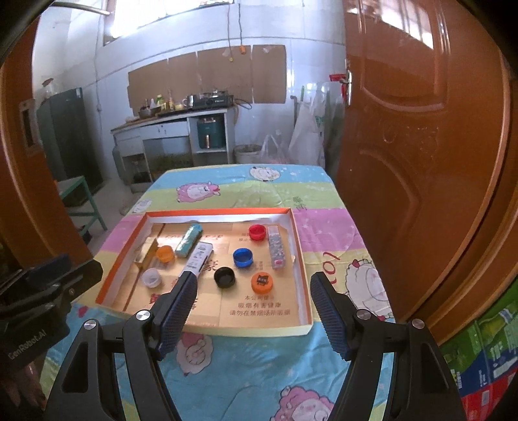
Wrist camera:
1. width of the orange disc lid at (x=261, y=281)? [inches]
1.1 in
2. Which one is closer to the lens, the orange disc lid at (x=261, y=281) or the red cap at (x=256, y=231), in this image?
the orange disc lid
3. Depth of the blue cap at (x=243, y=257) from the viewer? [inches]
11.9 in
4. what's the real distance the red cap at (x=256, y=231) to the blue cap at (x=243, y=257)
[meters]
0.070 m
